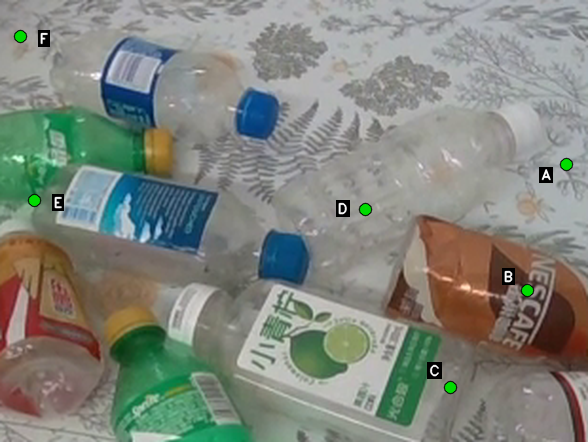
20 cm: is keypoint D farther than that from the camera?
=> yes
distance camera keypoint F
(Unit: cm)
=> 61.2 cm
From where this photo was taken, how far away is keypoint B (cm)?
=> 37.1 cm
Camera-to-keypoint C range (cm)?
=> 36.1 cm
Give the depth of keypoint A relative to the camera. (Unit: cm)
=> 48.6 cm
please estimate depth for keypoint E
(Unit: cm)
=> 47.8 cm
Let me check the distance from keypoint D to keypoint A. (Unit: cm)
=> 13.6 cm
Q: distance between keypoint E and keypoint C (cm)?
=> 28.6 cm
